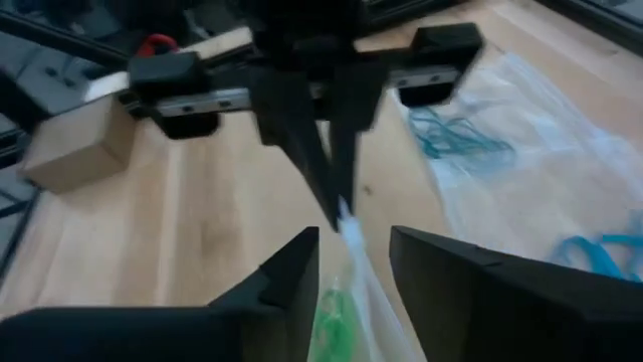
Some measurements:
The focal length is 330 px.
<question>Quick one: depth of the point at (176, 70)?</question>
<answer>about 15.4cm</answer>
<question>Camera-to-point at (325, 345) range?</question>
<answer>about 23.7cm</answer>
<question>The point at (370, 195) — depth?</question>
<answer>about 31.0cm</answer>
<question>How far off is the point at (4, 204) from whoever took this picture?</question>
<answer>about 43.7cm</answer>
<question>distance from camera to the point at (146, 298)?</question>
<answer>about 29.7cm</answer>
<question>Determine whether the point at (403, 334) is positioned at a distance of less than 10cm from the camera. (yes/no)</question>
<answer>no</answer>
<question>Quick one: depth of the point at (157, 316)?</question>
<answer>about 3.7cm</answer>
